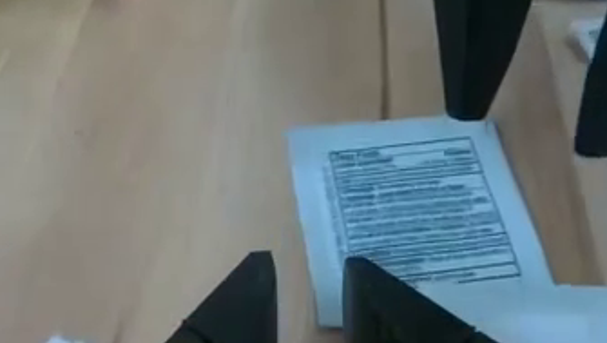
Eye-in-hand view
- does the camera sit more than 11 cm from the spot at pixel (593,20)
= Yes
- In this picture, how far from the camera is the spot at pixel (115,225)? Report lengths in cm. Leave out the unit.
= 12.8
- More than 20 cm between the camera and the spot at pixel (305,314)?
= No
- Of the spot at pixel (394,66) and the spot at pixel (93,258), which sits deeper in the scene?
= spot at pixel (394,66)
- Say the depth of the spot at pixel (62,53). Report lengths in cm. Leave out the unit.
= 15.7
